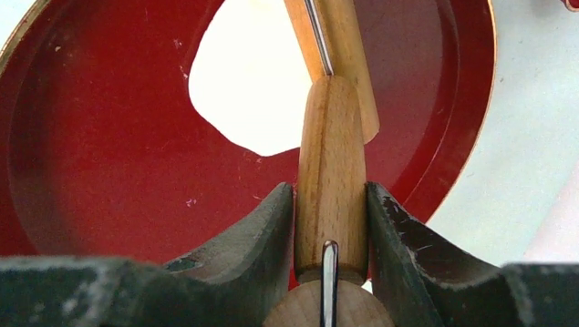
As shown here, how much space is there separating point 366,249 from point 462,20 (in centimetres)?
19.0

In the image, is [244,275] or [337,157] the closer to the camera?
[244,275]

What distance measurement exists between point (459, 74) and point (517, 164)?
0.201m

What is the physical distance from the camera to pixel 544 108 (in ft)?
1.222

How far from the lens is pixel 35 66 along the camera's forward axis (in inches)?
6.26

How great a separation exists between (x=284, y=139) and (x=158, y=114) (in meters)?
0.074

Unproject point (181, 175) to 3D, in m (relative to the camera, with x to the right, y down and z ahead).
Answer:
(-0.058, 0.006, 0.221)

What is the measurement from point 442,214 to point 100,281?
0.402 metres

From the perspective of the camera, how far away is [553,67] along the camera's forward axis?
339 mm

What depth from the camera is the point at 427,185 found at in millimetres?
323

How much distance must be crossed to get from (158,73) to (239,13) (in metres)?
0.046

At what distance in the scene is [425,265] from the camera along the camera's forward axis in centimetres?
7.2

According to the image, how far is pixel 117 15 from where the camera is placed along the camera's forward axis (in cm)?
16.2

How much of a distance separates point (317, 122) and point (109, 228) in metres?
0.137

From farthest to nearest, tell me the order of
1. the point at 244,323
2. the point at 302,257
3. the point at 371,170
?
the point at 371,170 > the point at 302,257 > the point at 244,323

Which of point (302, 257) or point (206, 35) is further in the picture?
point (206, 35)

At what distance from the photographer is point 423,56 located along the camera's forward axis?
251 mm

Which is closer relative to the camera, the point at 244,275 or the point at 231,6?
the point at 244,275

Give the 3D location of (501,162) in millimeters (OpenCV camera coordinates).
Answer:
(223, -1, 392)

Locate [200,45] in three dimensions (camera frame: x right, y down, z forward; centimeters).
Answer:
(-4.1, -5.5, 18.2)

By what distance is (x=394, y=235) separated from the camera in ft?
0.300

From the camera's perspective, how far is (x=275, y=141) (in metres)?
0.234

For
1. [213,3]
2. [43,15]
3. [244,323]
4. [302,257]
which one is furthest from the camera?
[213,3]
